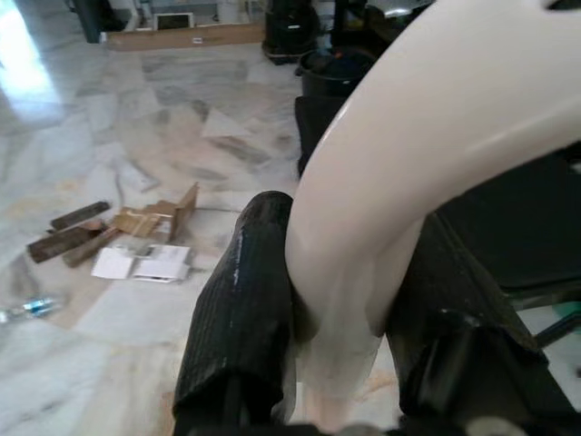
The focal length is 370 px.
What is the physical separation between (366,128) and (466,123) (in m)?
0.02

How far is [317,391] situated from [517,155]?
3.01 inches

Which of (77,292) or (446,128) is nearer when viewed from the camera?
(446,128)

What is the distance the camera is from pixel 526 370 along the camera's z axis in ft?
0.27

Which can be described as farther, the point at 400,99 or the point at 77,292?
the point at 77,292

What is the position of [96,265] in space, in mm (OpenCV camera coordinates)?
(-533, 146, 1012)

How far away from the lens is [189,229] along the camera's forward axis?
1.13m

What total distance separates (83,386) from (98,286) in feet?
0.84

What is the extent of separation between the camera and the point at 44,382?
2.676 feet

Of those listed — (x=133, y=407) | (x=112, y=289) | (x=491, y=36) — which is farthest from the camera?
(x=112, y=289)

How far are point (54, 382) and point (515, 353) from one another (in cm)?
99.1

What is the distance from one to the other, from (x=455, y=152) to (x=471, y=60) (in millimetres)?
17

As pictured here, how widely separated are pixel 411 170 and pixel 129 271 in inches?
40.89

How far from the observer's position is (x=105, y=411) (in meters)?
0.78

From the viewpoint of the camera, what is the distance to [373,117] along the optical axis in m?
0.08

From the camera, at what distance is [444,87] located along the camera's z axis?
73 mm

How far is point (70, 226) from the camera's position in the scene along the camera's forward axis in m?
1.13

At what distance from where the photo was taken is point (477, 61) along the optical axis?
68 millimetres

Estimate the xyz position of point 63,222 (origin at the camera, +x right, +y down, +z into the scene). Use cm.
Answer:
(-70.0, 3.2, 113.2)

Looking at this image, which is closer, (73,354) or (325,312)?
(325,312)

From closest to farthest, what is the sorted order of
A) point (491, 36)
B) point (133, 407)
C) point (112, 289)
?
point (491, 36), point (133, 407), point (112, 289)

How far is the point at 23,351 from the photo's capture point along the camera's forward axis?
0.86m

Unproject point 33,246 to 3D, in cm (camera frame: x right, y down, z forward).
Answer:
(-72.5, 9.6, 103.5)
